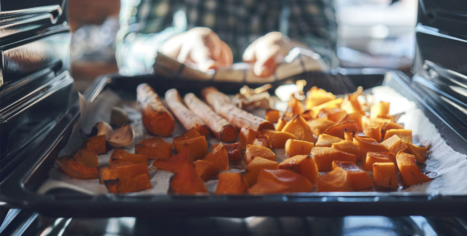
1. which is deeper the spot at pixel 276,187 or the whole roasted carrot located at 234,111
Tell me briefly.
The whole roasted carrot located at 234,111 is the farther one.
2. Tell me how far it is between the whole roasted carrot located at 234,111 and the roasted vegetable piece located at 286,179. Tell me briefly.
About 18.6 centimetres apart.
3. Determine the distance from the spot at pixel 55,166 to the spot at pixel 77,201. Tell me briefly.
9.4 centimetres or so.
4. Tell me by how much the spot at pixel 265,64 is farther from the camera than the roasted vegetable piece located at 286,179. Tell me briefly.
That's about 29.1 centimetres.
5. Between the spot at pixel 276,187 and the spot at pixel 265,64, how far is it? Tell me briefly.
It comes to 32.9 centimetres.
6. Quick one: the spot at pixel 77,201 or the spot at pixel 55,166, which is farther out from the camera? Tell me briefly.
The spot at pixel 55,166 is the more distant one.
